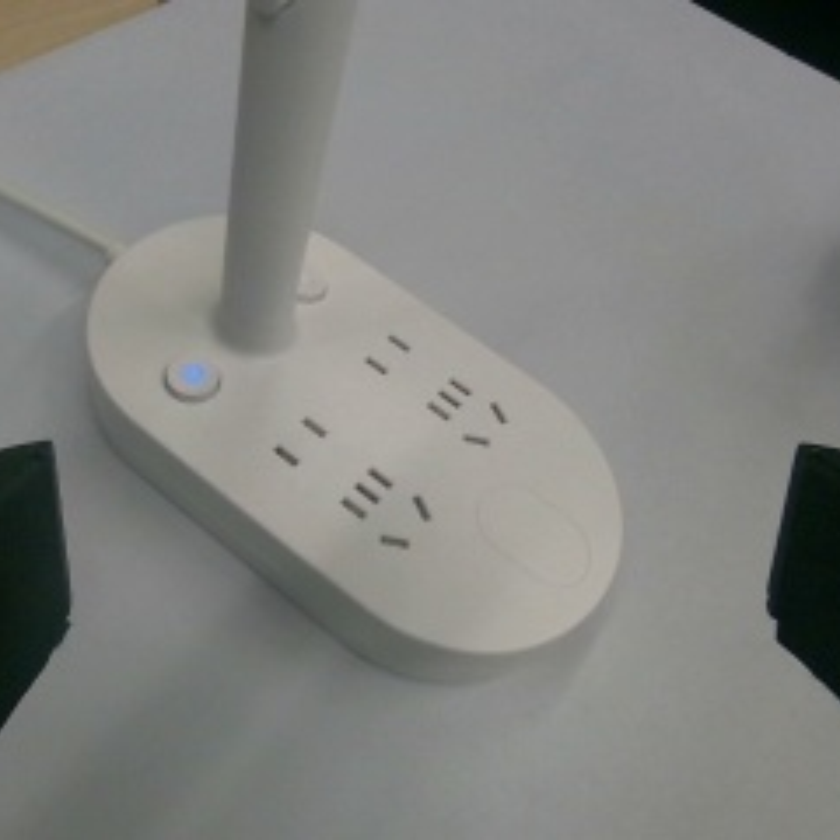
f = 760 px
How far off is the white power strip at (379,463) from whoever took this picture?
1. 21.8cm
2. 11.9cm
3. 39.9cm
1
Measure the white power strip at (379,463) for me, longest side.
1. 10.7cm
2. 45.3cm
3. 17.3cm
4. 28.0cm
3
